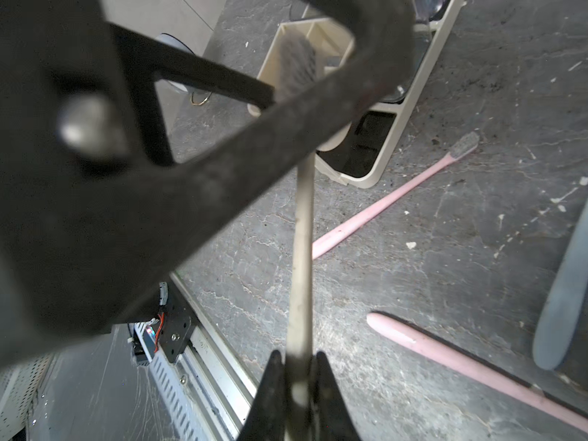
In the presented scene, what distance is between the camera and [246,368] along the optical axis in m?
0.28

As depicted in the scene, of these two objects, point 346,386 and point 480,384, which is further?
point 346,386

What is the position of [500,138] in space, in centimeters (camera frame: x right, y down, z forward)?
(16.4, -6.0, 18.9)

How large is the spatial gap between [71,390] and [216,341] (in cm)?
43.9

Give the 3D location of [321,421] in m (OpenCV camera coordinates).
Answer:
(0.007, 0.047, 0.061)

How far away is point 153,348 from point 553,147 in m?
0.51

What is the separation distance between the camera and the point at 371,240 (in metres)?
0.23

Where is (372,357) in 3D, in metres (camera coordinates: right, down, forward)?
(0.067, 0.110, 0.209)

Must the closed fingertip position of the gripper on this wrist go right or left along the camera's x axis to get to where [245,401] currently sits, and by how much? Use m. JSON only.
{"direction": "left", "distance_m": 0.057}

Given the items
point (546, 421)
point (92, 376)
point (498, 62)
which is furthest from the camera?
point (92, 376)

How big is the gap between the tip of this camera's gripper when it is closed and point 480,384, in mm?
153

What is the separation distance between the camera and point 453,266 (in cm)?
18.9

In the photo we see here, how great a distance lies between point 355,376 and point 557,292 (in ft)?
0.51

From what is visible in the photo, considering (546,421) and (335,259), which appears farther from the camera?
(335,259)

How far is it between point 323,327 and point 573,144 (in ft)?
0.76

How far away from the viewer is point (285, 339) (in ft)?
0.86

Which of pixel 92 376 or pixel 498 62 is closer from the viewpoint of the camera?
pixel 498 62

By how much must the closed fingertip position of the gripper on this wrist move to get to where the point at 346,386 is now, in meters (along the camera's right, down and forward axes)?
(0.042, 0.086, 0.121)

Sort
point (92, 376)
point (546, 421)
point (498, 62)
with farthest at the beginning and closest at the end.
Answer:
point (92, 376) → point (498, 62) → point (546, 421)

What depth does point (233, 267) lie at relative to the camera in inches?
13.02

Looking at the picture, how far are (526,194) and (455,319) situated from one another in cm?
9.9

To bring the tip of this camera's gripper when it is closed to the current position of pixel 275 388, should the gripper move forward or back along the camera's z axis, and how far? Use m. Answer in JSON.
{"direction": "back", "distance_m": 0.021}

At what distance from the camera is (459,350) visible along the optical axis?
0.579 feet

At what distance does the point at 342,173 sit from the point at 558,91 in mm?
169

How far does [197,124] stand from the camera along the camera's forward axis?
46.9 cm

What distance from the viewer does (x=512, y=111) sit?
188 mm

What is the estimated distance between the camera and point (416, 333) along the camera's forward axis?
189 mm
